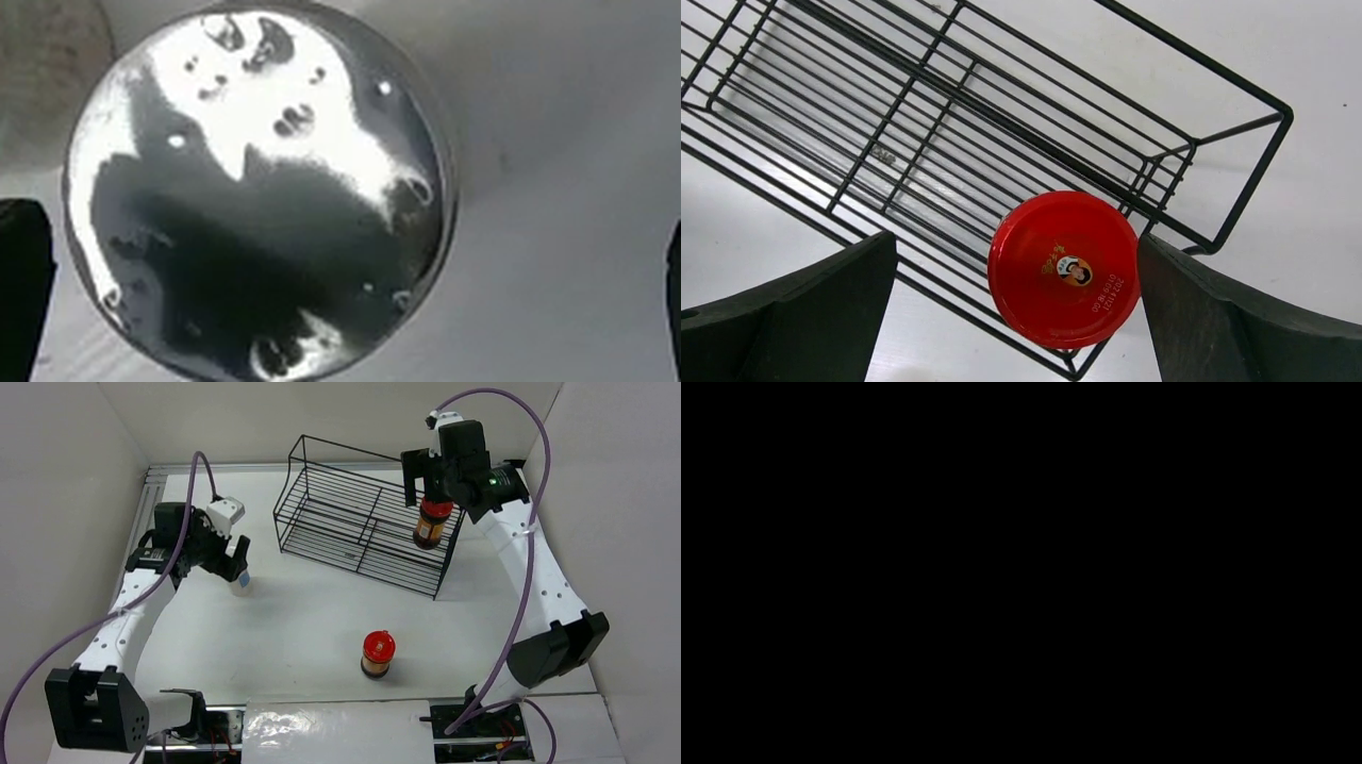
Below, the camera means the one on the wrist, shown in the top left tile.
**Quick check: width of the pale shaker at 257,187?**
A grasp on the pale shaker at 257,187 requires a jaw opening of about 57 millimeters.

